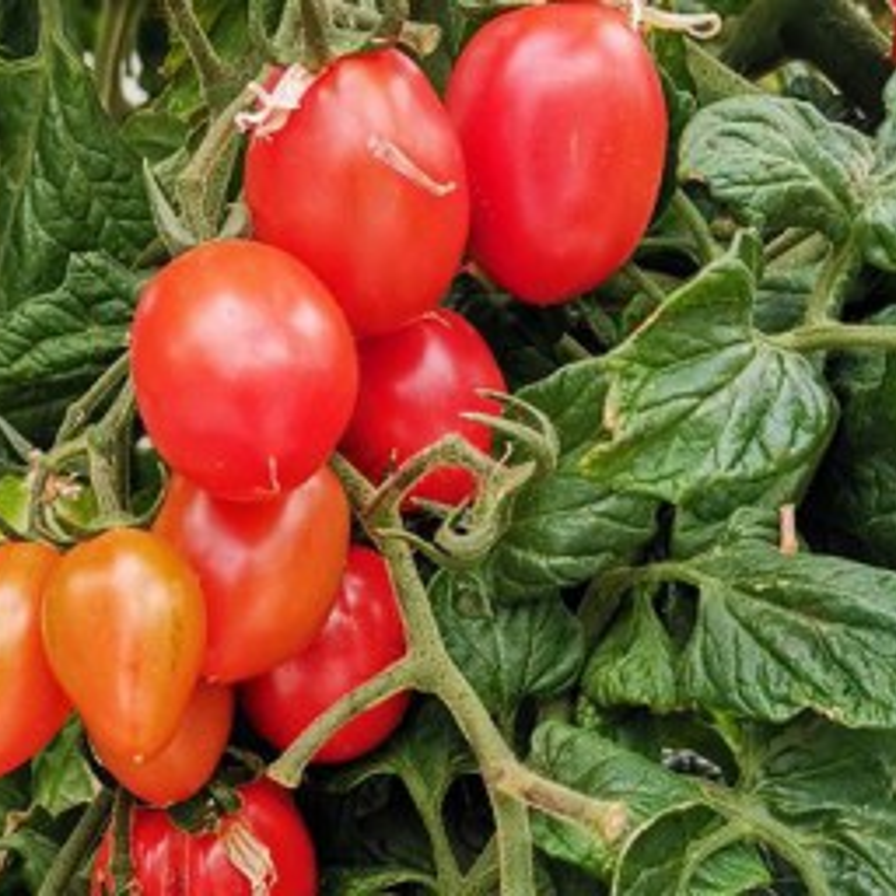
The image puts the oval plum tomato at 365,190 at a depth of 52.6 centimetres.
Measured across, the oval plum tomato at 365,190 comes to 3.5 centimetres.
